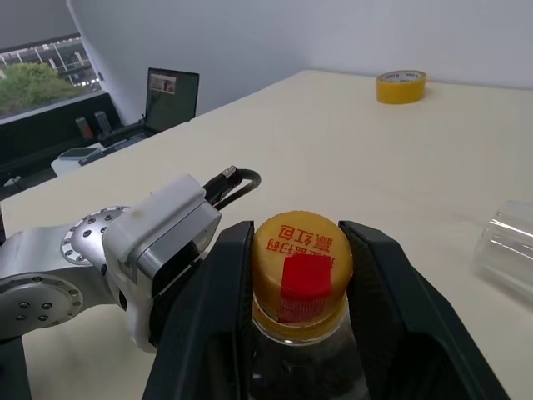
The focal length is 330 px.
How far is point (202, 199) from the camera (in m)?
0.164
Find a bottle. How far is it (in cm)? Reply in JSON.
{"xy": [289, 253], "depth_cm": 8.3}
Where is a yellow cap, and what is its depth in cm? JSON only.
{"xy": [302, 268], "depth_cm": 8.1}
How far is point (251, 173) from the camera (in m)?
0.213
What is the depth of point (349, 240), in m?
0.089
